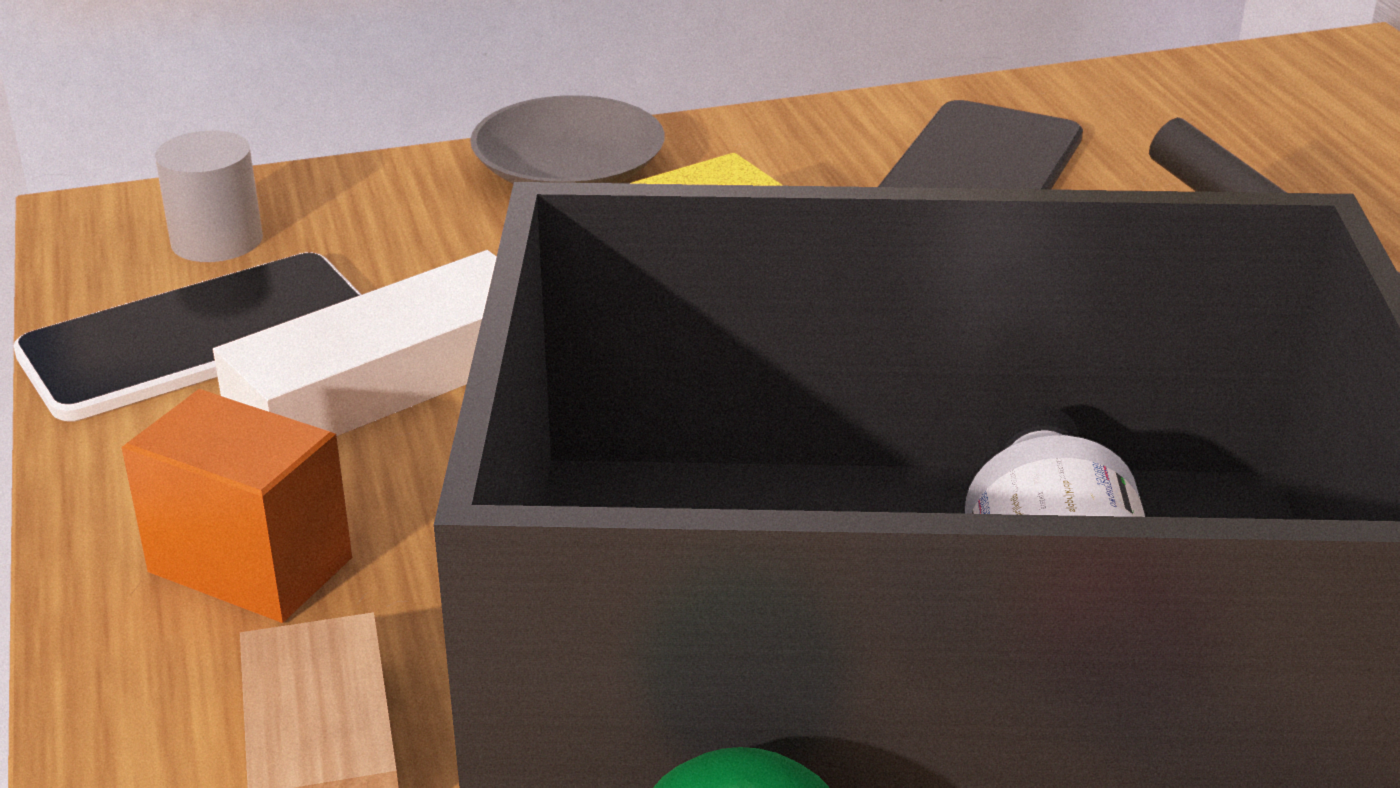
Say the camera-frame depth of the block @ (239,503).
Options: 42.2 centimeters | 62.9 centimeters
62.9 centimeters
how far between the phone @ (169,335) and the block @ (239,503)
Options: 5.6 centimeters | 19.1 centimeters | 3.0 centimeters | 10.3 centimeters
19.1 centimeters
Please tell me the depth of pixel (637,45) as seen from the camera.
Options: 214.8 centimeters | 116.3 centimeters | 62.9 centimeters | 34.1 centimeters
116.3 centimeters
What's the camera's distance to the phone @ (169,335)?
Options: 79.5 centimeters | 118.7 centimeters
79.5 centimeters
